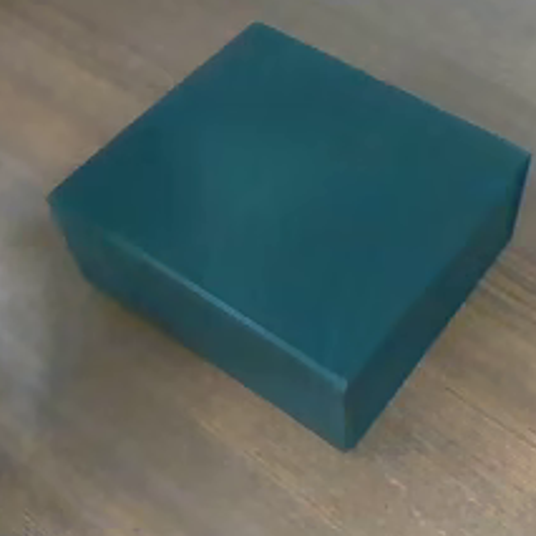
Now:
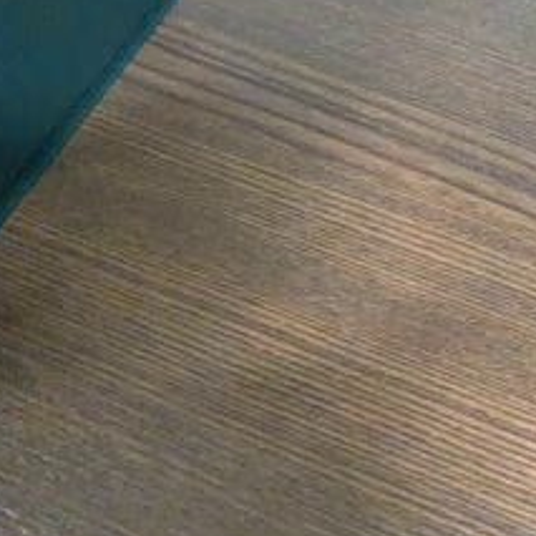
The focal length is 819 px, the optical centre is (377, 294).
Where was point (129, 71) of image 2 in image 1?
[481, 284]
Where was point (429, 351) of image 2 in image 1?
out of view
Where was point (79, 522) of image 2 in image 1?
[446, 524]
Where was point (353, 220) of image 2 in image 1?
out of view
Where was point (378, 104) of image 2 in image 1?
out of view
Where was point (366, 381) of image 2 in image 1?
out of view
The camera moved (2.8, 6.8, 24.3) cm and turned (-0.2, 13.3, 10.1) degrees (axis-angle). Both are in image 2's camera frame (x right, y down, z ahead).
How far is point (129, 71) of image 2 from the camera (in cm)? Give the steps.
Match in image 1: (481, 284)
Lens distortion: small
Corrected for the turn = (481, 284) rotated by (0.2, -13.3, -10.1) degrees = (287, 280)
Disparity in y = 280 - 71 = 209 px
Pixels from centre = 280 - 294 = -14 px
Depth = (focal length · move down - pixels from centre · move ahead) / disparity = (819 · 6.8 - (-14) · 24.3) / 209 = (5569.2 - (-340.2)) / 209 = 5909.4 / 209 = 28.3 cm
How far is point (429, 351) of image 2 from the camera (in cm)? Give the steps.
Match in image 1: out of view, so can't triangulate
Depth ≈ 23.0 cm
